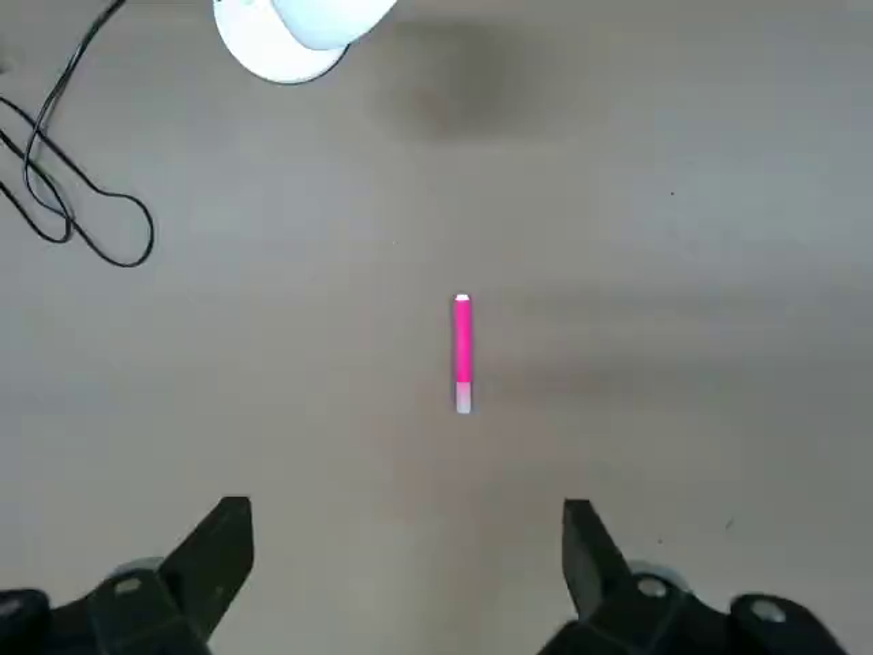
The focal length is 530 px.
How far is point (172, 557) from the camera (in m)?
0.109
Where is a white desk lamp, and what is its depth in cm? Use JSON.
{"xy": [270, 51], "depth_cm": 52.9}
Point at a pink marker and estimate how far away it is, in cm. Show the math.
Location: (461, 300)
Edges: (463, 294), (463, 414)
Size in the image = 414 - 294 = 120 px
True size ≈ 13.4 cm
Distance = focal length · true size / size in the image = 530 · 13.4 / 120 = 59.2 cm
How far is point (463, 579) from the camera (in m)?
0.634
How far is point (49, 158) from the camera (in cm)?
55.2
